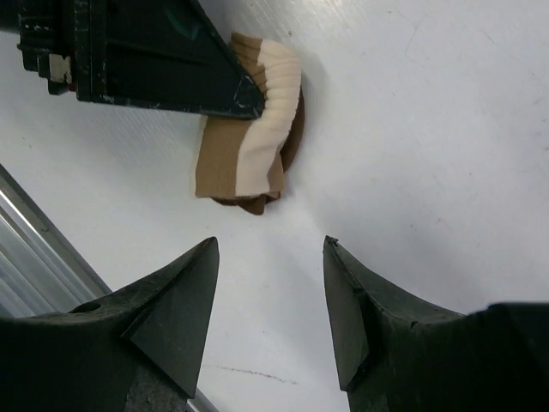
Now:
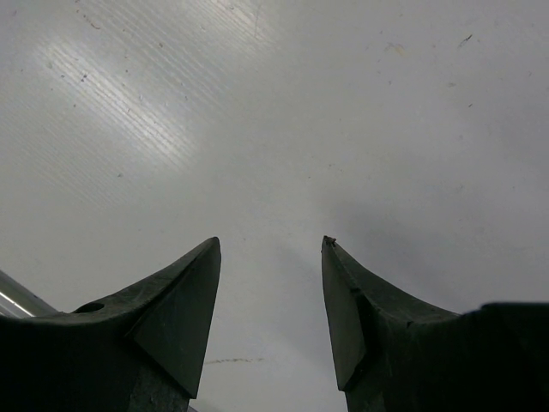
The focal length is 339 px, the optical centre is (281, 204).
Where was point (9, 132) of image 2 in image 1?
hidden
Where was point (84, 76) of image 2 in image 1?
hidden
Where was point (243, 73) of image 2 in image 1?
[377, 92]
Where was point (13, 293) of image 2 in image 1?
[62, 250]
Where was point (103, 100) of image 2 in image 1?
hidden
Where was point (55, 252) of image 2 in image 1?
[113, 224]
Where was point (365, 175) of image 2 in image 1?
[476, 241]
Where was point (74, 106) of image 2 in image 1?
hidden
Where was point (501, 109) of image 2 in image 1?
out of view
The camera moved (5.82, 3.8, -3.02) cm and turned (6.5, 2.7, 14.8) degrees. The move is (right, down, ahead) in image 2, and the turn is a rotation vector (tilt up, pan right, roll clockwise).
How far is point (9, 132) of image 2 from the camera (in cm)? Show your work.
In image 1: hidden, so can't triangulate
Depth ≈ 25.8 cm
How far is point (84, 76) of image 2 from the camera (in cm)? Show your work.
In image 1: hidden, so can't triangulate
Depth ≈ 24.5 cm
